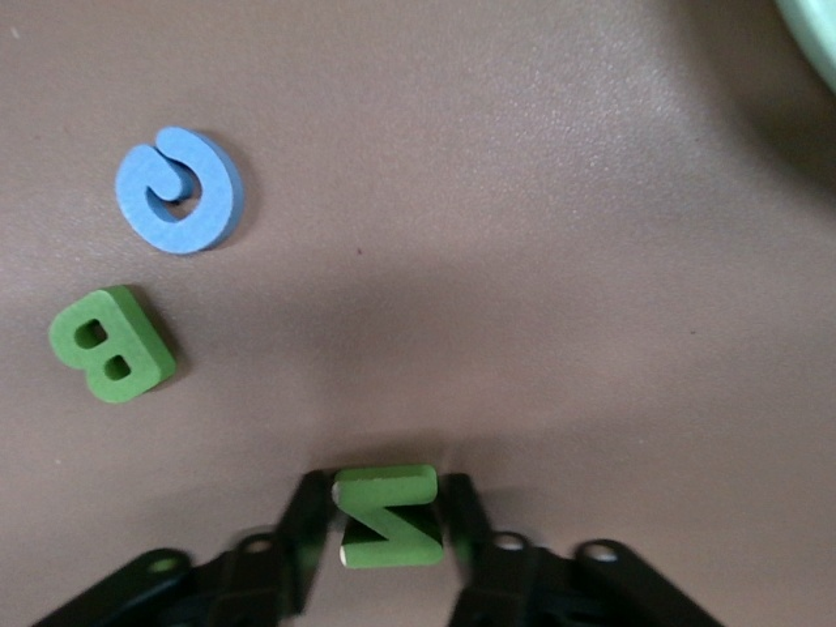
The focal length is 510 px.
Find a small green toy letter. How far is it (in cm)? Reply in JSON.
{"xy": [102, 336], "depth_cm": 14.8}
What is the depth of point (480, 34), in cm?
12.9
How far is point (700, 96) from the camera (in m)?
0.128
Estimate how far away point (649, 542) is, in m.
0.154
